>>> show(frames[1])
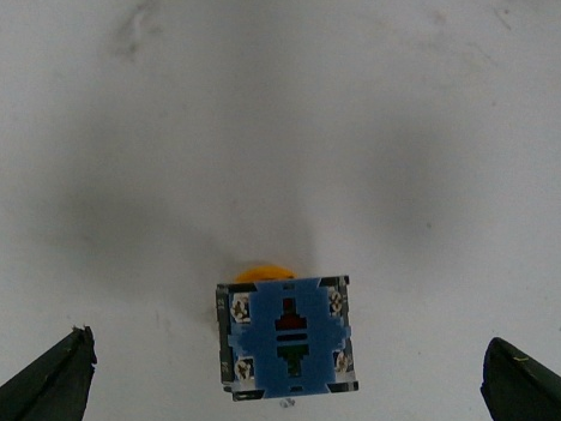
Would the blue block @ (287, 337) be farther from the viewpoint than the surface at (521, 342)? no
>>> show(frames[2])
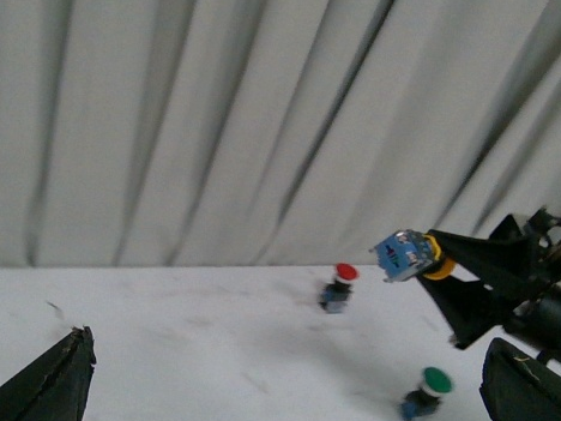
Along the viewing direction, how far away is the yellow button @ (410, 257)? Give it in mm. 365 mm
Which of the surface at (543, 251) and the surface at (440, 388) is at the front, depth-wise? the surface at (543, 251)
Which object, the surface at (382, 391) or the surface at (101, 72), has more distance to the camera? the surface at (382, 391)
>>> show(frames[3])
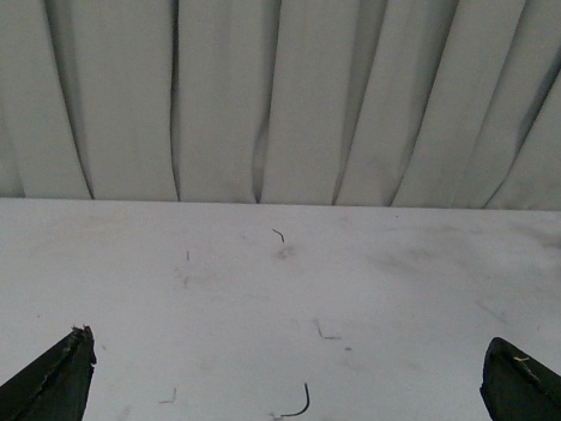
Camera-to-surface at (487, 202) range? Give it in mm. 730 mm
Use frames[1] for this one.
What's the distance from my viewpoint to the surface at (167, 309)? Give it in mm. 192 mm
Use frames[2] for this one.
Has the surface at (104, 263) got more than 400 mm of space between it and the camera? yes
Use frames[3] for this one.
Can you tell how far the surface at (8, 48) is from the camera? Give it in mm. 525 mm
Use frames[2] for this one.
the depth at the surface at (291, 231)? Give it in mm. 770 mm
